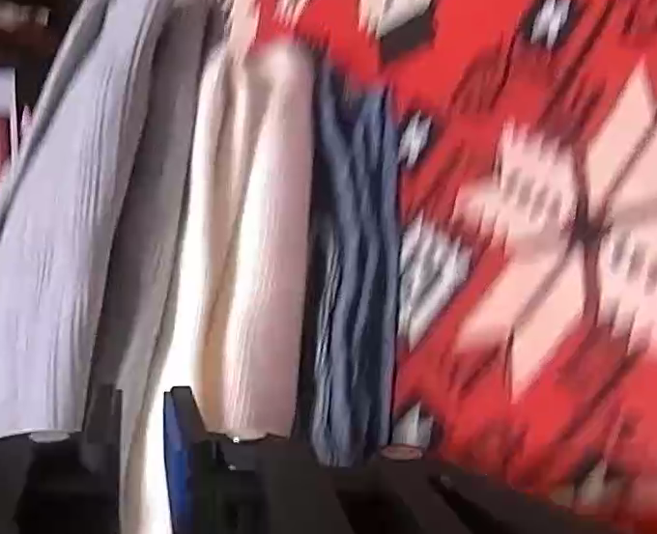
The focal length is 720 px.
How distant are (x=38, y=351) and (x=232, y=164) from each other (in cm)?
8.6

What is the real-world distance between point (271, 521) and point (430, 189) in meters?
0.188

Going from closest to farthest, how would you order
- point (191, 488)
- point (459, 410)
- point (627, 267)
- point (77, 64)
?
point (191, 488) < point (627, 267) < point (459, 410) < point (77, 64)

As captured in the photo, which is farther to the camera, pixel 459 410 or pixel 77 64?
pixel 77 64

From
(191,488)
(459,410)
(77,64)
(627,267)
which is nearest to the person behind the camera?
(191,488)

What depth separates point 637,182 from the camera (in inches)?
7.48

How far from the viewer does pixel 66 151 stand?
218 mm

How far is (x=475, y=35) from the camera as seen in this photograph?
250mm

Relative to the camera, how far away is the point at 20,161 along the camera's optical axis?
0.847ft

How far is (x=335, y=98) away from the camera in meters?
0.266

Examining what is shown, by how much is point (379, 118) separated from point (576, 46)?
0.276ft

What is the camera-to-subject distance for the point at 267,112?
0.245 metres

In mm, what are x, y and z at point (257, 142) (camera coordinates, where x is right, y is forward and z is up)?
(-24, 240, 42)

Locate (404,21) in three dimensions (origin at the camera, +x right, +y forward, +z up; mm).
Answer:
(34, 281, 98)

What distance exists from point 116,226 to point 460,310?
0.364 ft

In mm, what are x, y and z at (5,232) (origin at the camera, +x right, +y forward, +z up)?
(-125, 259, 13)

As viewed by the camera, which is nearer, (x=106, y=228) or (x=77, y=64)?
(x=106, y=228)

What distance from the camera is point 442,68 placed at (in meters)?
0.259

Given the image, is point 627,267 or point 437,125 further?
point 437,125

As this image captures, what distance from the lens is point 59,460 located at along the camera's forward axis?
93mm

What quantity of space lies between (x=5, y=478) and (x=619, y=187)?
176 millimetres

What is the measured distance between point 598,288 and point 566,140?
48 millimetres

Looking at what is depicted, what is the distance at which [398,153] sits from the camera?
266 mm
